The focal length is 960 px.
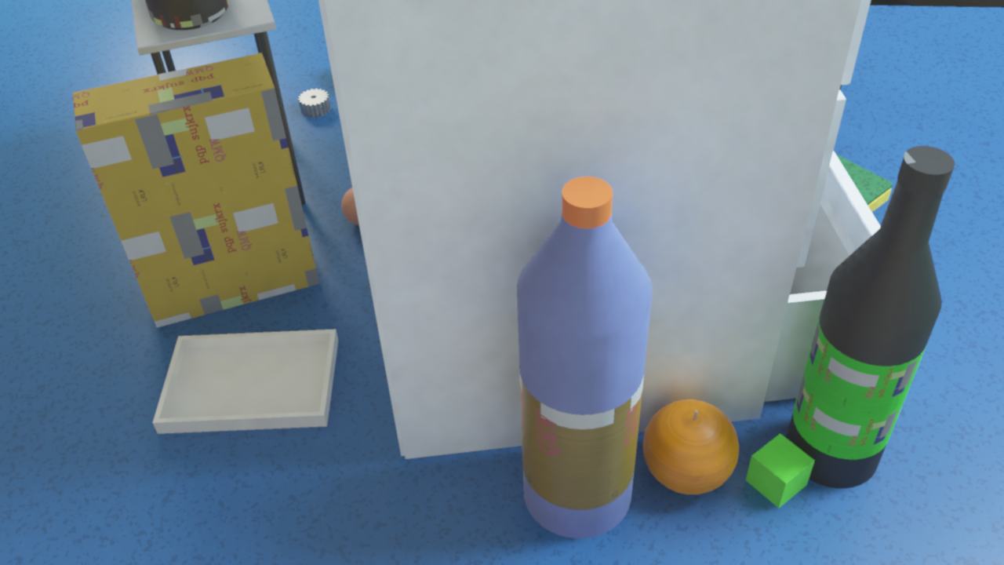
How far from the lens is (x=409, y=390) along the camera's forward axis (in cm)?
75.2

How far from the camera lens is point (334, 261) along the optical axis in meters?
1.00

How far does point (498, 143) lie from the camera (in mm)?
600

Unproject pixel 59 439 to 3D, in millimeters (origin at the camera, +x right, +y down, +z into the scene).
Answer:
(-389, 138, 840)

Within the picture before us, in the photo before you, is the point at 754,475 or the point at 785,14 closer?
the point at 785,14

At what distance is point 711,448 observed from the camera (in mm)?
733

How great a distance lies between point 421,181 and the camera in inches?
24.16

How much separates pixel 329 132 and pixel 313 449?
0.48 m

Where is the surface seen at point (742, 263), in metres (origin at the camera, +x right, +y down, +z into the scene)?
(0.175, -0.014, 0.697)

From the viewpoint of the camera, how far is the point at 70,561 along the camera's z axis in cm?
75.3

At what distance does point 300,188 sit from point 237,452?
1.107 ft

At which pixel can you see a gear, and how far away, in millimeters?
(314, 103), 1181 millimeters

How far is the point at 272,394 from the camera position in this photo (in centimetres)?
86.5

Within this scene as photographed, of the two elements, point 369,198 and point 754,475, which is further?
point 754,475

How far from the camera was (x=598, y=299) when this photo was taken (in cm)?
58.5

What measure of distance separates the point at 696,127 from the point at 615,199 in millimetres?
73

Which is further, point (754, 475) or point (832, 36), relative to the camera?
point (754, 475)

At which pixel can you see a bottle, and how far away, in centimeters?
[581, 366], 61.1 centimeters

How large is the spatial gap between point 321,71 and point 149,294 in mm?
475
